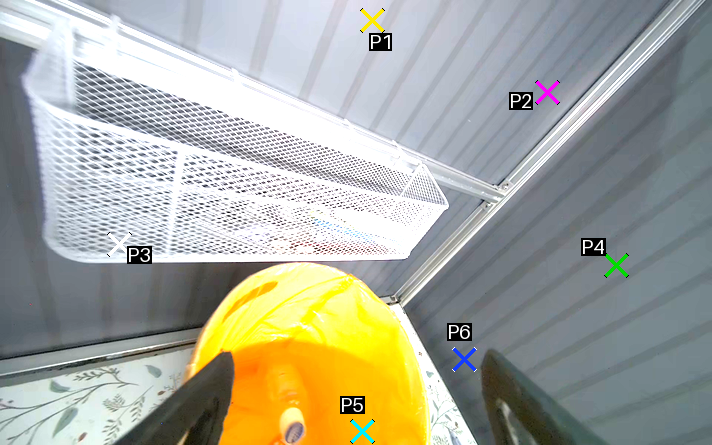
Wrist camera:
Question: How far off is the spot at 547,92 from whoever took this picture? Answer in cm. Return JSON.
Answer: {"answer_cm": 48.1}

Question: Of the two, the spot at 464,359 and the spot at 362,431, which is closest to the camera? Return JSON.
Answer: {"answer": "spot at 362,431"}

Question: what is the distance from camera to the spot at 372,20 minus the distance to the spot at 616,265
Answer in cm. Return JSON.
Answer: {"answer_cm": -24.0}

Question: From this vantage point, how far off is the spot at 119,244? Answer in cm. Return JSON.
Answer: {"answer_cm": 18.1}

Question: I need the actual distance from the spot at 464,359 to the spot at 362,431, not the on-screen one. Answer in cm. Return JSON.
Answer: {"answer_cm": 49.8}

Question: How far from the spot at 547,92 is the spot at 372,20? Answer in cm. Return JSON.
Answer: {"answer_cm": 41.1}

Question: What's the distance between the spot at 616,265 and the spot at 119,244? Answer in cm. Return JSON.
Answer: {"answer_cm": 77.6}

